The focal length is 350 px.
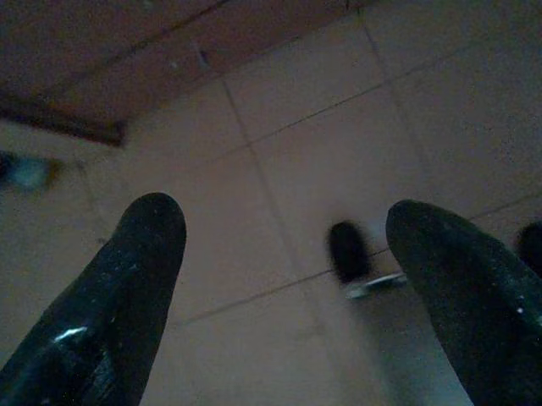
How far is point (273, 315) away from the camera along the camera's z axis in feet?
2.268

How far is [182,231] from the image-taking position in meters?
0.100

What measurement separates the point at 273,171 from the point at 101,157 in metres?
0.376

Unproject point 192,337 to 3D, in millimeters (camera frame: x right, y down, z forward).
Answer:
(-170, 283, 722)

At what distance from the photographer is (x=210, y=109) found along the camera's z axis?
2.291 ft

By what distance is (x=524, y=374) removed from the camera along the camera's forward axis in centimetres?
5.7

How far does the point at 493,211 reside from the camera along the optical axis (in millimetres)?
601

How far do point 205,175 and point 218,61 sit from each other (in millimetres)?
224

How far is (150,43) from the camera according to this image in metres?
0.480

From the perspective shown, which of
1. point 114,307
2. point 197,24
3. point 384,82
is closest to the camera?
point 114,307

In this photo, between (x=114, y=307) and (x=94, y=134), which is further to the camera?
(x=94, y=134)

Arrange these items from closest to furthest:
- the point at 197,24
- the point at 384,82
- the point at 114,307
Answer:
1. the point at 114,307
2. the point at 197,24
3. the point at 384,82

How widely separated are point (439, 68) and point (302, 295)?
490 millimetres

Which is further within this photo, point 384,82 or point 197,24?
point 384,82

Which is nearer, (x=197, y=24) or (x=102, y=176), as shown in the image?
(x=197, y=24)

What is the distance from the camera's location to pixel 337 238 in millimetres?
662

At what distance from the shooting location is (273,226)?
686 millimetres

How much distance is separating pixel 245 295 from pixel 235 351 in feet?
0.397

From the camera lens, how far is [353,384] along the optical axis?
657 mm

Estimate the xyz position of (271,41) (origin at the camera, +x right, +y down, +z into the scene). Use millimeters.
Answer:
(-4, -289, 615)

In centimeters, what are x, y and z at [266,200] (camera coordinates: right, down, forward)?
(-1.5, -0.5, 68.7)

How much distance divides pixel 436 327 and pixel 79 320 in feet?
0.249

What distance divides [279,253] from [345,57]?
392mm
